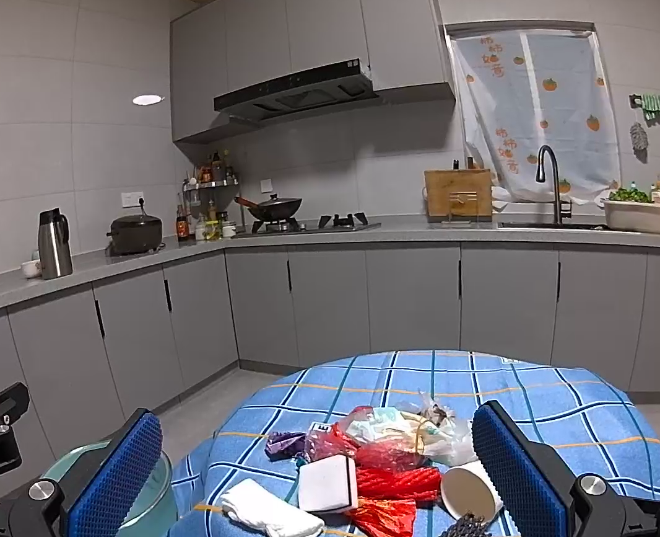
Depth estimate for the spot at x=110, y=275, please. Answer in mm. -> 1391 millimetres
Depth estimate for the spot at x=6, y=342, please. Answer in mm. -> 955 millimetres
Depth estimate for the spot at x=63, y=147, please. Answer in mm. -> 1635 millimetres
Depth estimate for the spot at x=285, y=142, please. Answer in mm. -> 2436 millimetres
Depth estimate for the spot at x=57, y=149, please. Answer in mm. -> 1603 millimetres
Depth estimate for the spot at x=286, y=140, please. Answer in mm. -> 2430 millimetres
